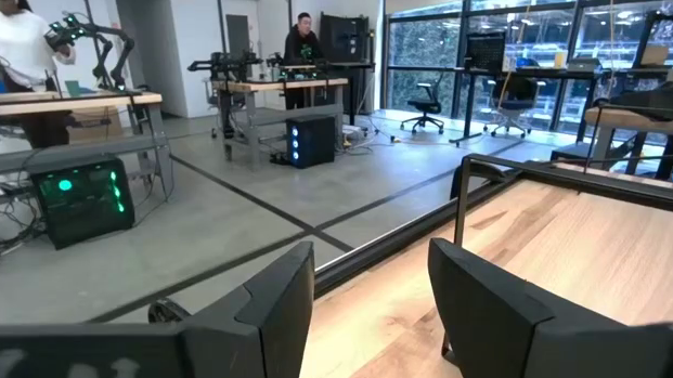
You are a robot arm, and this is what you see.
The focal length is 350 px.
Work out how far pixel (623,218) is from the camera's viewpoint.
0.53 m
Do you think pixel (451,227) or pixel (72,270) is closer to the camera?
pixel (451,227)
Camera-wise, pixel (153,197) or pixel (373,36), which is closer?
pixel (153,197)
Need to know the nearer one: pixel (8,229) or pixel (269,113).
pixel (8,229)
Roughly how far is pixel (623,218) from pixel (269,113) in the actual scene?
2.76 m
